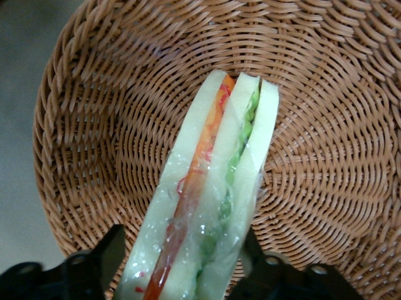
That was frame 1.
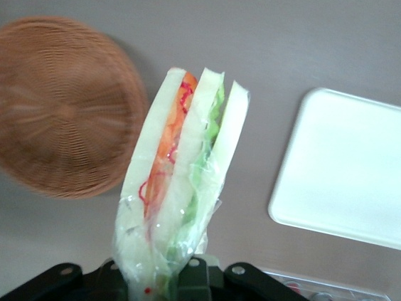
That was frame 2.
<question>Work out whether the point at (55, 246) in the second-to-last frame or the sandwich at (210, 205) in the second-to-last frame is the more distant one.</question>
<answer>the point at (55, 246) in the second-to-last frame</answer>
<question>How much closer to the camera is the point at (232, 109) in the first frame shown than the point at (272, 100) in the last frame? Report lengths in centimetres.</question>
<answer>33.2 cm</answer>
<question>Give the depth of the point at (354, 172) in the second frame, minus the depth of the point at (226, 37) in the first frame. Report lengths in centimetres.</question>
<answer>33.3 cm</answer>
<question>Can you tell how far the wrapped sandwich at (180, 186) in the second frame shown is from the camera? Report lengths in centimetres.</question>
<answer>about 11.6 cm</answer>
